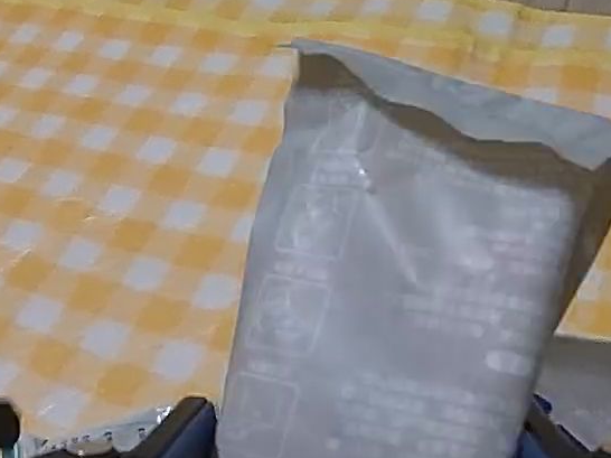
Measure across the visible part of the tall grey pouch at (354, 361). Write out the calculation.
True span ≈ 4.4 cm
Opposite edges: (235, 335), (528, 400)
Apparent span = √((528 - 235)² + (400 - 335)²) = 300 px
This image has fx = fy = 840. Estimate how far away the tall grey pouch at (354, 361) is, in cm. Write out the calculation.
Depth = focal length · true span / apparent span = 840 · 4.4 / 300 = 12.3 cm
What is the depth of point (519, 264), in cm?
11.2
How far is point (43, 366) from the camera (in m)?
0.353
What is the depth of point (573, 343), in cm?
27.2
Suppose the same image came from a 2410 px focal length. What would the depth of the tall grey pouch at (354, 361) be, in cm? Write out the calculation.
Depth = focal length · true span / apparent span = 2410 · 4.4 / 300 = 35.3 cm
